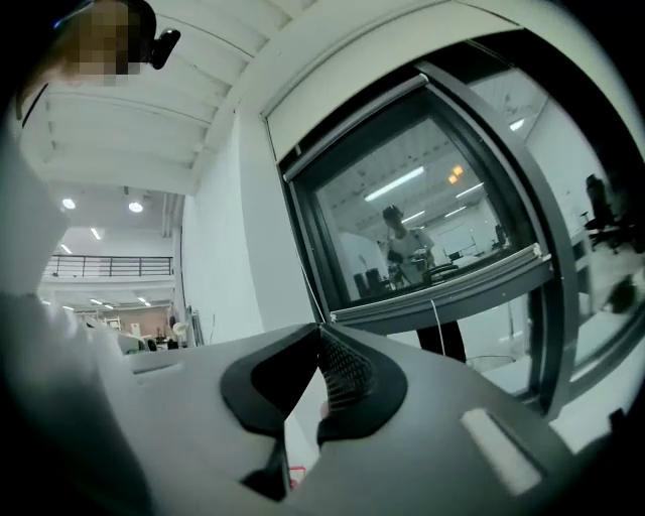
**Question:** Check which of point x=261, y=163 and point x=397, y=303 is farther from the camera.
**Answer:** point x=261, y=163

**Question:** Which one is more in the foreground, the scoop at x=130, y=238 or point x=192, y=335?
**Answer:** I can't spot any scoop.

**Question:** How much distance separates the camera from point x=343, y=196, in centimetres? No need to be exact.
**Answer:** about 62 cm

**Question:** What's the depth of the rail at x=454, y=292 in this frame, in centimetres? No need to be exact.
**Answer:** about 33 cm

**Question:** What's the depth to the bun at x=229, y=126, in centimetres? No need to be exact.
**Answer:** I'd need a view that shows the bun, and this one doesn't.

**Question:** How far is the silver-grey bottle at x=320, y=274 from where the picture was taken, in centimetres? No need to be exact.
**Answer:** I'd need a view that shows the silver-grey bottle, and this one doesn't.

